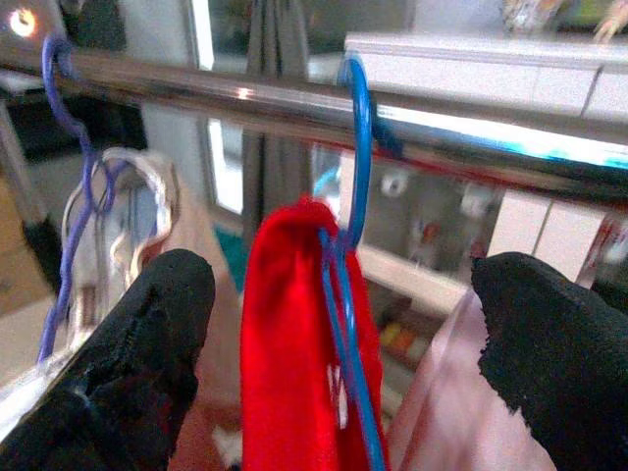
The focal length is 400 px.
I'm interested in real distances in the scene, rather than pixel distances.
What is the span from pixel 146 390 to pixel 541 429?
0.073 metres

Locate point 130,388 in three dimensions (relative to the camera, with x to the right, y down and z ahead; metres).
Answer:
(-0.029, 0.024, 0.062)

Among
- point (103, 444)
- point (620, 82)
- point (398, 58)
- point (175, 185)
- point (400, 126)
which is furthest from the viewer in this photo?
point (398, 58)

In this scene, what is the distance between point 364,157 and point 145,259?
195mm

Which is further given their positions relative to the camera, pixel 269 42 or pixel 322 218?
pixel 269 42

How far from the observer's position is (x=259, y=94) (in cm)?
13.2

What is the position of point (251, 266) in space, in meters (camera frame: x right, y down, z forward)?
(-0.031, 0.016, 0.195)

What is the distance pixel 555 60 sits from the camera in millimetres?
470

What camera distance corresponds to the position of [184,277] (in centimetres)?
8.7

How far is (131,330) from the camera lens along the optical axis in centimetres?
6.6

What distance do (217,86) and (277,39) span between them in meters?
0.986

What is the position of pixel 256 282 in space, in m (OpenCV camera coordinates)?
(-0.028, 0.024, 0.192)

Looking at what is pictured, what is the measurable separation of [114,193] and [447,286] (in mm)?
602

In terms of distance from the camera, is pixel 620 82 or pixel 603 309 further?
pixel 620 82

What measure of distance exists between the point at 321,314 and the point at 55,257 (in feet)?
1.040

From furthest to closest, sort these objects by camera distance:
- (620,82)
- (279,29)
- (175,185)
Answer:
1. (279,29)
2. (620,82)
3. (175,185)

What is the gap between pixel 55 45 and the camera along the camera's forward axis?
0.204m

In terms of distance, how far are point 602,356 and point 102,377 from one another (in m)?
0.080

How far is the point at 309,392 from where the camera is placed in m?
0.174

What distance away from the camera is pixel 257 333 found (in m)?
0.188

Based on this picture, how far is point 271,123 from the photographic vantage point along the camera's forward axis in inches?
5.38

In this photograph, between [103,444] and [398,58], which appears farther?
[398,58]

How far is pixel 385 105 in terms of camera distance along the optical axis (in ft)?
0.359
